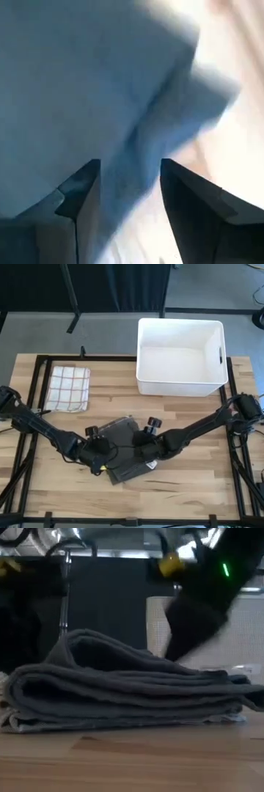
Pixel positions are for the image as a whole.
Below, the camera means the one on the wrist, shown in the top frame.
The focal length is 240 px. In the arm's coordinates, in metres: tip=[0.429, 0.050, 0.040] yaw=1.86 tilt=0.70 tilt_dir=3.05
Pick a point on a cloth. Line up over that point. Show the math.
Cloth: pixel (8, 95)
Going straight down, the gripper lands at: (107, 180)
Gap right in the image ≈ -0.062 m
Gap up in the image ≈ 0.047 m
Image right, in the arm's axes = (cos(yaw), sin(yaw)) = (cos(1.86), sin(1.86)) = (-0.285, 0.958)
Image up, in the arm's axes = (-sin(yaw), cos(yaw)) = (-0.958, -0.285)
Move = gap right × image right + gap up × image up = -0.062 × (-0.285, 0.958) + 0.047 × (-0.958, -0.285) = (-0.027, -0.073) m
New position = tip + move = (0.429, 0.050) + (-0.027, -0.073) = (0.402, -0.023) m
Distance to move = √((-0.027)² + (-0.073)²) = 0.078 m
Lined up to begin with (within 0.02 m)? 0.078 ≥ 0.02, so no
